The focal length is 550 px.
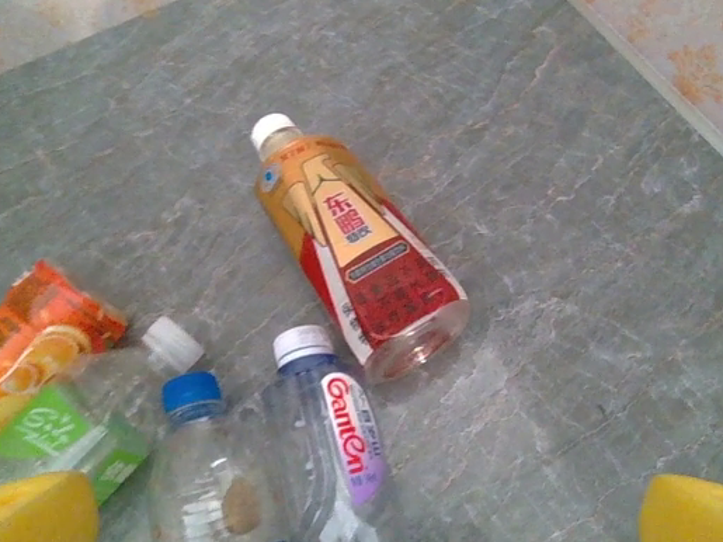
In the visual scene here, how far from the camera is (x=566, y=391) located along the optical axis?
30.8 centimetres

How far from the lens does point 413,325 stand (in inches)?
10.56

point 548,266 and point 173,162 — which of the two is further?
point 173,162

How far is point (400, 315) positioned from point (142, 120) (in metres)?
0.29

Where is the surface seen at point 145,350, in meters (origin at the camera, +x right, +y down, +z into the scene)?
(-0.120, 0.044, 0.304)

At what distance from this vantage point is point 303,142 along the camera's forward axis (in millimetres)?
324

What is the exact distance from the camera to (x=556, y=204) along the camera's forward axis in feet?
1.19

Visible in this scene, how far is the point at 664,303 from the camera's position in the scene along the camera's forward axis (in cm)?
32.4

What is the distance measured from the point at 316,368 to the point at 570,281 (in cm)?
16.9

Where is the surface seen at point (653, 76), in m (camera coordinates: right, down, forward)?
(0.213, -0.142, 0.402)

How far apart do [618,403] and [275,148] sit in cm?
24.9

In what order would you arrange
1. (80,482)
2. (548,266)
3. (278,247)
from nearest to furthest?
1. (80,482)
2. (548,266)
3. (278,247)

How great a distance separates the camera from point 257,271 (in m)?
0.36

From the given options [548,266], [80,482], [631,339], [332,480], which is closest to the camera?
[80,482]

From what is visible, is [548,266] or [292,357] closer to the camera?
[292,357]

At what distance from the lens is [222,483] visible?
26.3cm

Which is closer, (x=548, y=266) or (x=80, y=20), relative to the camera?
(x=548, y=266)

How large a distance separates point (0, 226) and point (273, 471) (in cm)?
28.7

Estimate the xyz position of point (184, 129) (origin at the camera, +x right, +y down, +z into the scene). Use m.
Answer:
(-0.136, -0.108, 0.425)

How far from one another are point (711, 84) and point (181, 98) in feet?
1.35

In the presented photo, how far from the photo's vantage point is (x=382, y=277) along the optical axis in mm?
279

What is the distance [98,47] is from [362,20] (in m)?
0.23

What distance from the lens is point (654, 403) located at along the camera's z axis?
0.30 m
